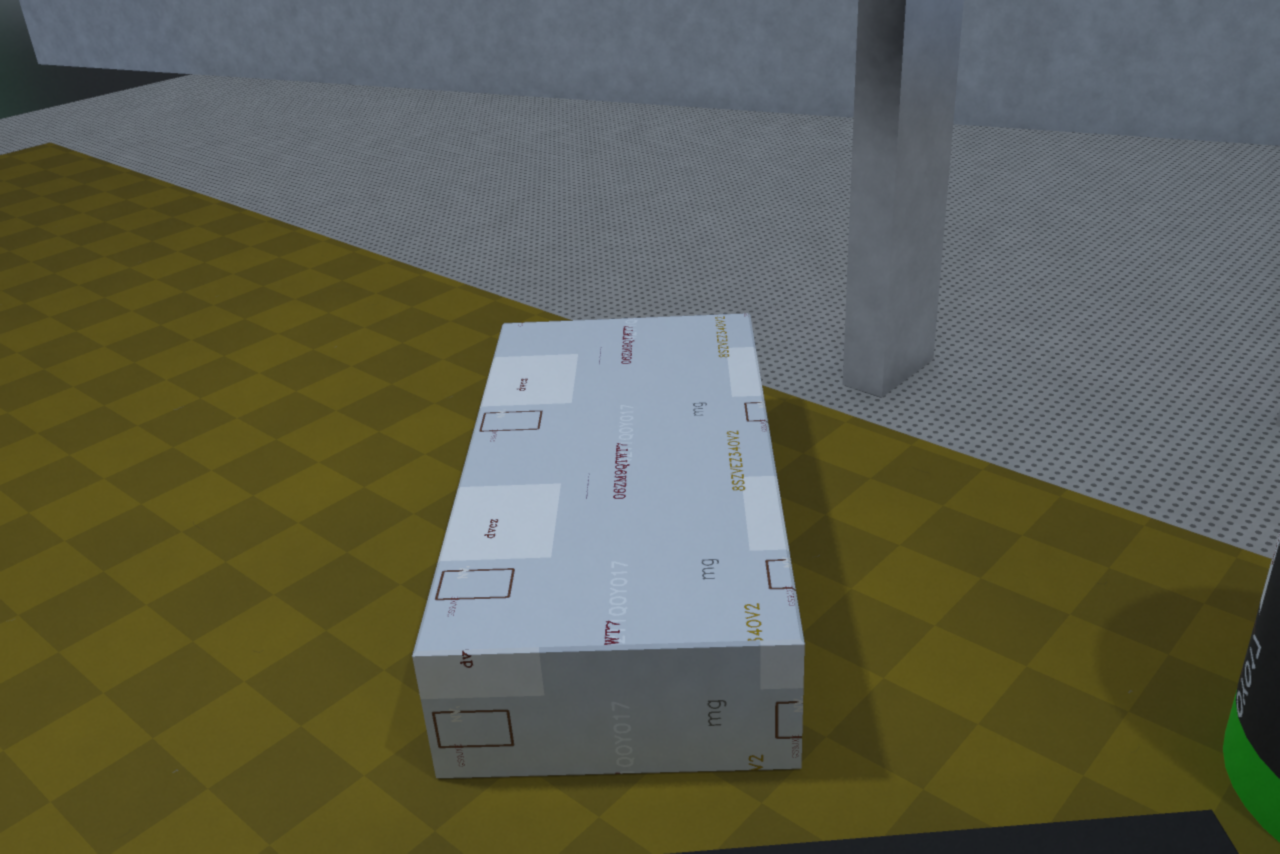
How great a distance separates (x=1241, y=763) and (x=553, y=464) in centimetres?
18.0

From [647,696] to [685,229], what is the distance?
8.909ft

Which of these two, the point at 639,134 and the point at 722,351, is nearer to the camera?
the point at 722,351

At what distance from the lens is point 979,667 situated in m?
0.296

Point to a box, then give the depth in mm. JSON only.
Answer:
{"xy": [616, 562], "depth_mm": 278}

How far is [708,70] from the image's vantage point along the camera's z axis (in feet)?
12.577

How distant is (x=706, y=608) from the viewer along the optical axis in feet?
0.857

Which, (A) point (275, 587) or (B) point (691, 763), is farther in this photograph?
(A) point (275, 587)

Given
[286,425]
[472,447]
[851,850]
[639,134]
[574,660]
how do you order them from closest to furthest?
[851,850]
[574,660]
[472,447]
[286,425]
[639,134]

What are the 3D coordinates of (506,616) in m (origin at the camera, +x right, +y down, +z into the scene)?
(-0.030, 0.043, 0.262)

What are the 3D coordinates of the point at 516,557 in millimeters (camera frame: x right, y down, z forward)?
(-30, 32, 282)

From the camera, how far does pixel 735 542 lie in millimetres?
282

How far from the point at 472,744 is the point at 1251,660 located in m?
0.173

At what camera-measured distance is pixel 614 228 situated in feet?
9.665

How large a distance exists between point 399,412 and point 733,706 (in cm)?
21.4

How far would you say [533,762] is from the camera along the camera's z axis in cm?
26.9

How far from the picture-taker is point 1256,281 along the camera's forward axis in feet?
8.097

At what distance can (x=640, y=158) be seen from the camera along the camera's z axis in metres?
3.448
